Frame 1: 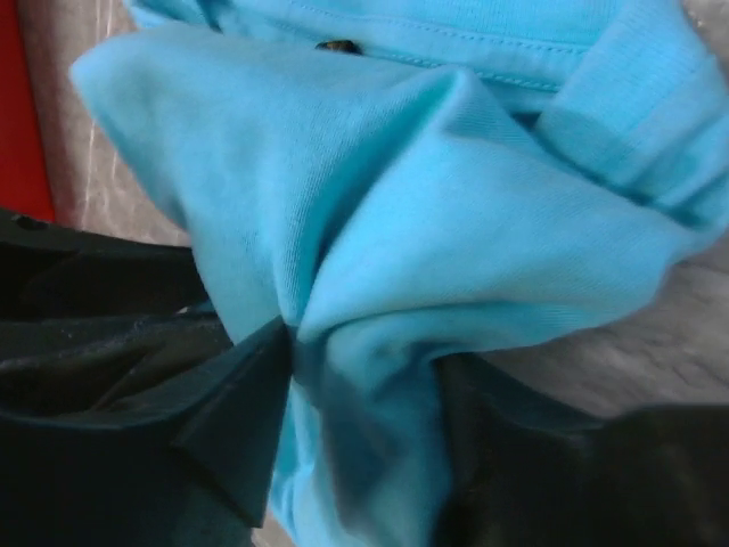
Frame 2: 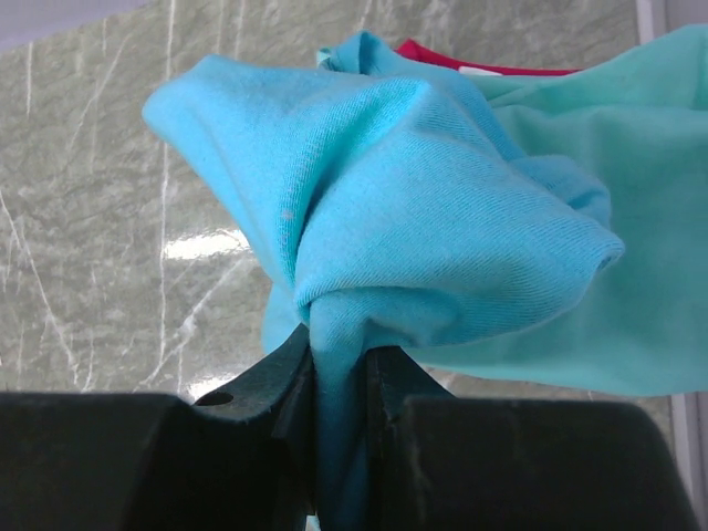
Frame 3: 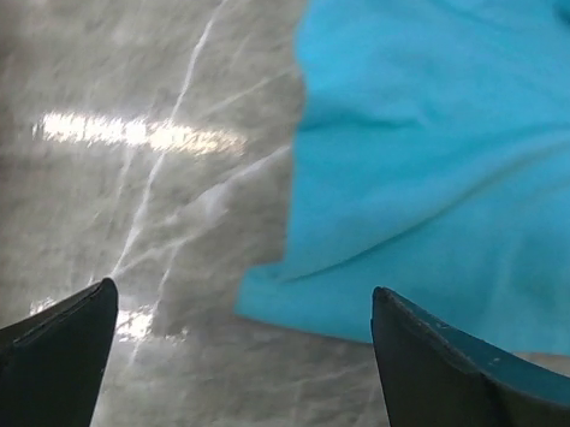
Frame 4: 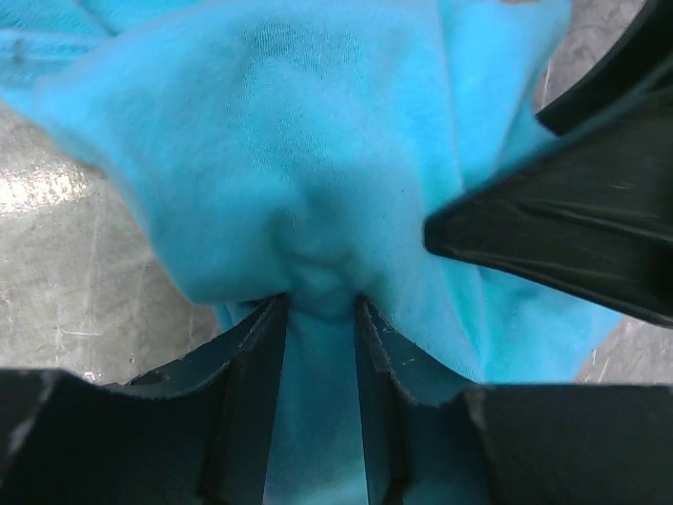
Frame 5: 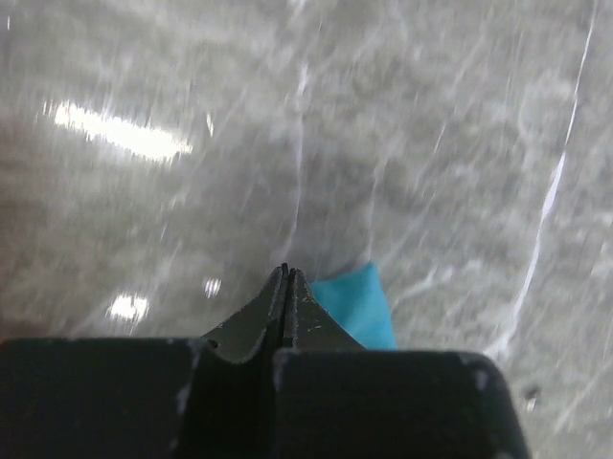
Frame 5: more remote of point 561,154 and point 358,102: point 561,154
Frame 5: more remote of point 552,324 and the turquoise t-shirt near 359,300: point 552,324
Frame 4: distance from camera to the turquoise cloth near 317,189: 13.6cm
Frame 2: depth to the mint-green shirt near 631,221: 22.8cm
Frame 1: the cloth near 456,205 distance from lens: 9.0cm
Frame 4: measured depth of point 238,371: 8.5cm
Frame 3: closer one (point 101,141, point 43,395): point 43,395
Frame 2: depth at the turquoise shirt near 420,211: 11.2cm
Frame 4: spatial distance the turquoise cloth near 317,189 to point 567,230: 8.0cm
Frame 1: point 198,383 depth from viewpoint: 8.9cm
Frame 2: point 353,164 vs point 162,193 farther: point 162,193
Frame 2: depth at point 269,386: 8.1cm
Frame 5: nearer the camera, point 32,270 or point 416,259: point 32,270
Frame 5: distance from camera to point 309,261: 15.5cm
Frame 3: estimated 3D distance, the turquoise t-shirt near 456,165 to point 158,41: 13.5cm
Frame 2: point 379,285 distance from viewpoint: 11.5cm
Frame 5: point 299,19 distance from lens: 14.0cm
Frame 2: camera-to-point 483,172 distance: 11.7cm
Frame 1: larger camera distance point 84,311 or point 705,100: point 84,311
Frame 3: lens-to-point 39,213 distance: 19.5cm
